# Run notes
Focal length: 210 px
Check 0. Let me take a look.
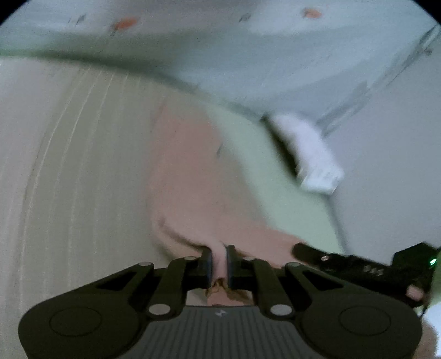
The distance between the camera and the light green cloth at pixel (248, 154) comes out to 56.8 centimeters.
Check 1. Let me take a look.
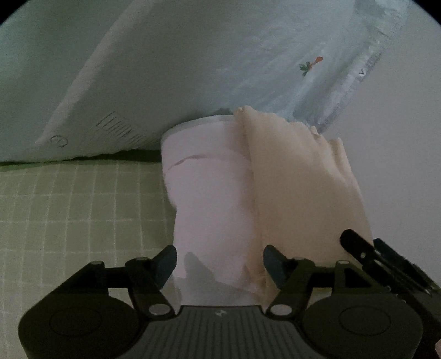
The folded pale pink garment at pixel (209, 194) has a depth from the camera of 21.9 centimeters.
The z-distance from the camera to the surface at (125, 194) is 30.2 centimeters.
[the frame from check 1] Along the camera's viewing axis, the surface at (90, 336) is 3.9 centimeters out.
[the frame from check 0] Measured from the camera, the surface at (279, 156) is 67.8 centimeters away.
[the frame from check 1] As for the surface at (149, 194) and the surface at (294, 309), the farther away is the surface at (149, 194).
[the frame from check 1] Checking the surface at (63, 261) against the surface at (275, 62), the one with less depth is the surface at (63, 261).
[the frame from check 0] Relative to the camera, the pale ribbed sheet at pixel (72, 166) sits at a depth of 26.5 centimeters.
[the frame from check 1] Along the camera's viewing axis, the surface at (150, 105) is 26.4 centimeters out.
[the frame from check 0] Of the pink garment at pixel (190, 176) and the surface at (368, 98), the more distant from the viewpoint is the surface at (368, 98).
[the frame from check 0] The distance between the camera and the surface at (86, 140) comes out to 29.9 centimeters.
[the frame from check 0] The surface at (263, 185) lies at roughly 54.1 centimeters from the camera.
